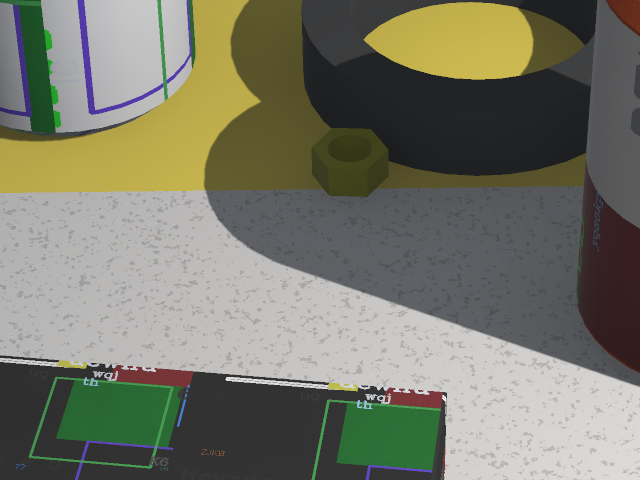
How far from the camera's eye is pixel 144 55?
2.181 feet

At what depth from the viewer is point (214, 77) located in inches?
27.57

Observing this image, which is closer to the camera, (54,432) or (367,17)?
(54,432)

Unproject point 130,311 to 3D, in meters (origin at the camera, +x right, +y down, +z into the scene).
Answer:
(-0.051, 0.019, 0.617)

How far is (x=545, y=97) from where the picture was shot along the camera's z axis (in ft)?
2.129

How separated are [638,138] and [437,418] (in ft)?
0.285

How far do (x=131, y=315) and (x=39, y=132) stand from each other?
8.3 centimetres

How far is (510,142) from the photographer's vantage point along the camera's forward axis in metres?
0.653

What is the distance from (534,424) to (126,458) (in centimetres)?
12.1

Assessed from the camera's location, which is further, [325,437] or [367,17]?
[367,17]

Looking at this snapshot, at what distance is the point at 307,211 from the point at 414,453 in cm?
15.2

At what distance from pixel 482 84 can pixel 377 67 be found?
0.103ft

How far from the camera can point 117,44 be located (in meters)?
0.656

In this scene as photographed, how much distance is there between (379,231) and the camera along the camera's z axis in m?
0.641

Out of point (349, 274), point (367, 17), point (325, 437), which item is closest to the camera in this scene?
point (325, 437)

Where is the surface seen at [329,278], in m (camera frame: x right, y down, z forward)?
(0.003, 0.011, 0.626)

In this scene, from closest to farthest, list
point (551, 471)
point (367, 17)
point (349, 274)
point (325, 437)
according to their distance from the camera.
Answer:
point (325, 437) < point (551, 471) < point (349, 274) < point (367, 17)

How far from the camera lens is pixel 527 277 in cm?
62.5

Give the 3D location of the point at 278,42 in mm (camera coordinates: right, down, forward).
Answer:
(-13, -62, 714)

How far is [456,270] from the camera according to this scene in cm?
62.8

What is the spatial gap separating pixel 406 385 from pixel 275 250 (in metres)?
0.066

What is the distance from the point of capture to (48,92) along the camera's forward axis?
661 millimetres
